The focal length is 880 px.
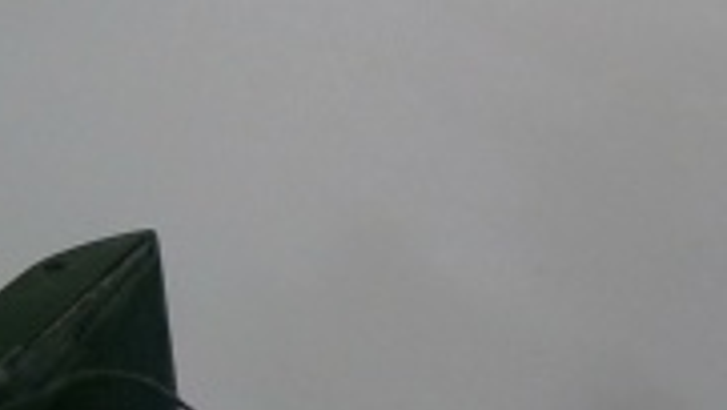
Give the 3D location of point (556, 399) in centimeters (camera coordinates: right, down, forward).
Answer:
(3.5, 3.6, 15.6)

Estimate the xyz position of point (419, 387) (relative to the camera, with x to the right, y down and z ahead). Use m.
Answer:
(0.011, 0.034, 0.164)

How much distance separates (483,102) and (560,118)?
0.02 m

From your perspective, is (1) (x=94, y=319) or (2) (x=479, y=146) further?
(2) (x=479, y=146)

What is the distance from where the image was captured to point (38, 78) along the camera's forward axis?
0.777 feet

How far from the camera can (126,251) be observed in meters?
0.09

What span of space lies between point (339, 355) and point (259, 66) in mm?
81

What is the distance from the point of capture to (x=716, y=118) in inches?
7.04

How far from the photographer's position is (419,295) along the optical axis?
0.573ft

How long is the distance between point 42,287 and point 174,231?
116 mm

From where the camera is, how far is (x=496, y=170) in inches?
7.31

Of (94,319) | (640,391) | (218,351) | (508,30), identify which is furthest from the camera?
(508,30)

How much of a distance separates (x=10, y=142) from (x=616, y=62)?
0.482 ft

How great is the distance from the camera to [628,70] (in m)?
0.19

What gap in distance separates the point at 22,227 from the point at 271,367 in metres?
0.07

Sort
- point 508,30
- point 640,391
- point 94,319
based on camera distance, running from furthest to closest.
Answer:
point 508,30
point 640,391
point 94,319

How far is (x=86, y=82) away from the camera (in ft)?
0.76

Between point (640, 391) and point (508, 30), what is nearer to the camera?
point (640, 391)

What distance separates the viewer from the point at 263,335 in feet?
0.59

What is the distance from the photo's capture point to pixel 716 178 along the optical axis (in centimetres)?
17.1

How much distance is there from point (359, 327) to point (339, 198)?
3.1cm

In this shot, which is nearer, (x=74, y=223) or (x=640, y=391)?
(x=640, y=391)

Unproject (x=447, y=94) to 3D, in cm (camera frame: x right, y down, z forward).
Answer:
(2.0, -2.5, 20.0)
